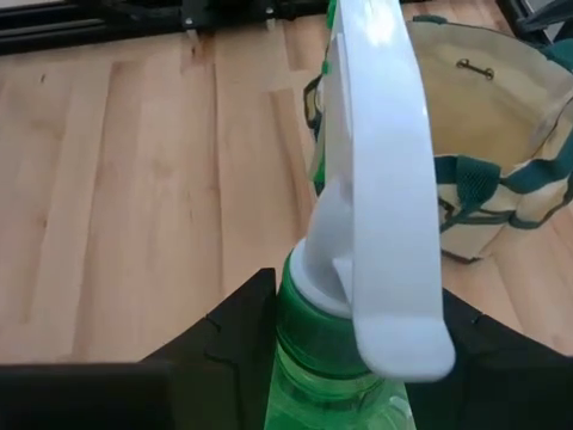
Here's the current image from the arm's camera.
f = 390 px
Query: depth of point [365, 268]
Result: About 5.8 cm.
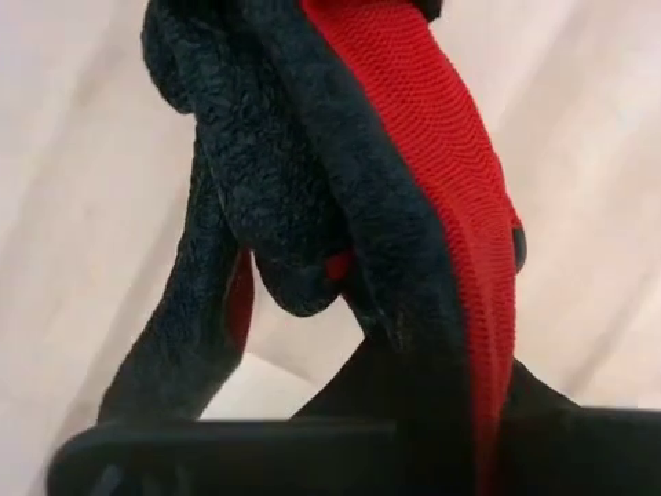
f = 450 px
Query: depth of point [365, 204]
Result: About 6.5 cm.
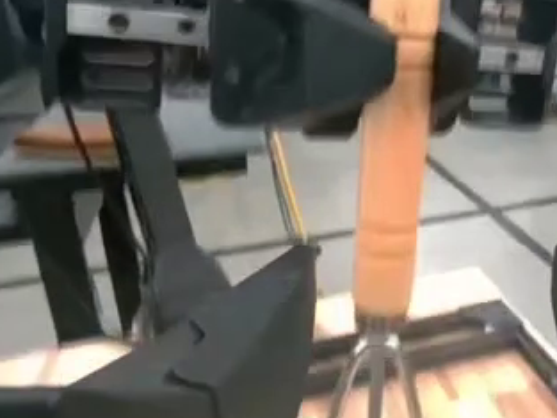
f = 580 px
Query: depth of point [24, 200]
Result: About 103.9 cm.
